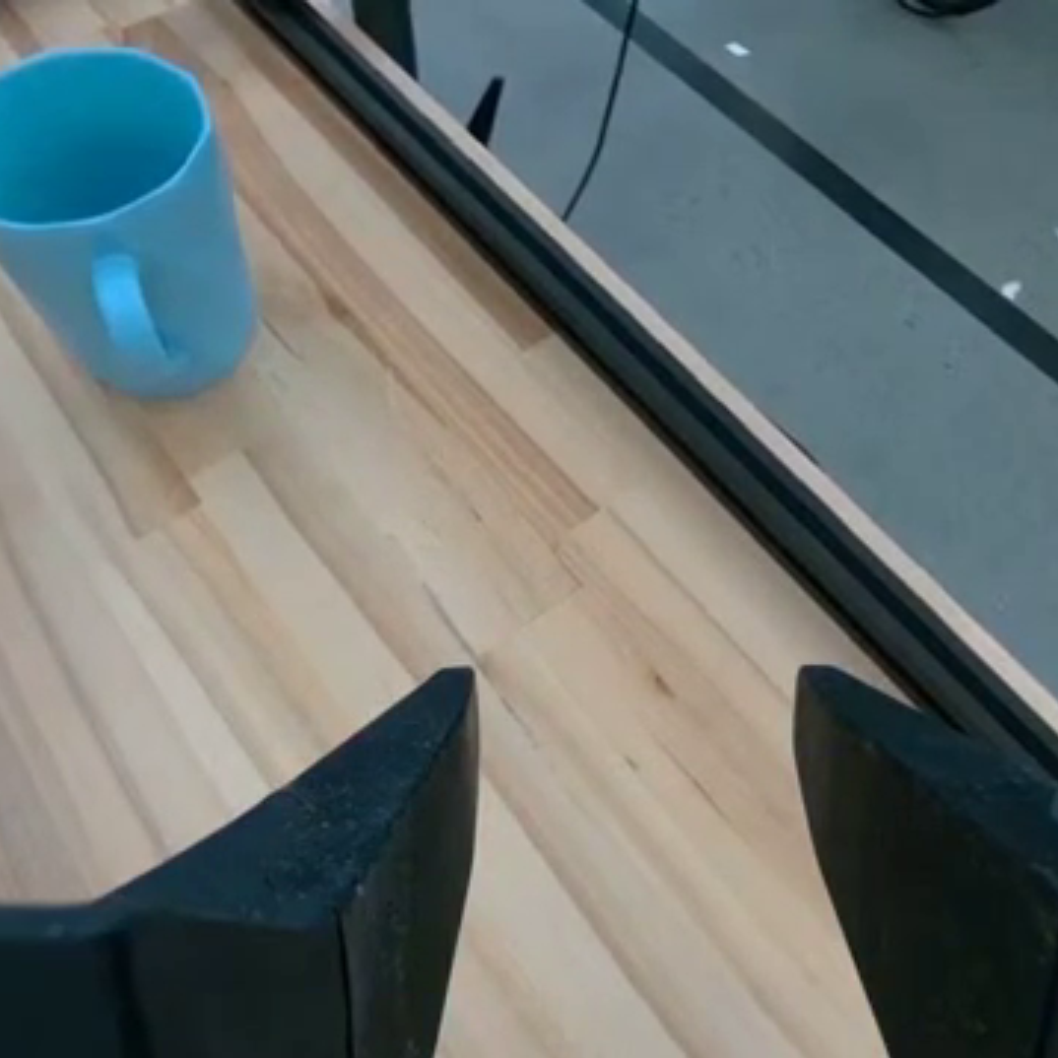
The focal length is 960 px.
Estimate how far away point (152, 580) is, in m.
0.34
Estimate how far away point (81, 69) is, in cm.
33.4
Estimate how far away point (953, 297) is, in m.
1.60
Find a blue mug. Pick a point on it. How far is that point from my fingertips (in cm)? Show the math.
Where the fingertips would meet: pixel (659, 700), depth ≈ 10.9 cm
Blue mug: pixel (81, 175), depth ≈ 35.9 cm
Forward = object depth - fingertip depth = 35.9 - 10.9 = 25.0 cm
Right of the fingertips ≈ -19.3 cm
Down from the fingertips ≈ -15.4 cm
Straight-line distance = √(forward² + right² + down²) = √(25.0² + (-19.3)² + (-15.4)²) = 35.1 cm
